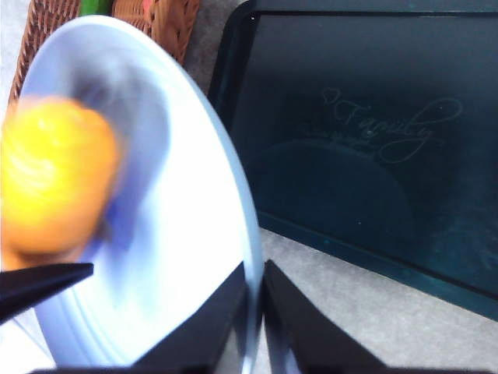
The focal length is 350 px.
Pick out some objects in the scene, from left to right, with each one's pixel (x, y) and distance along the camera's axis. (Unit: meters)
1. orange fruit: [60, 157]; 0.167 m
2. brown wicker basket: [169, 22]; 0.258 m
3. black tray: [364, 133]; 0.220 m

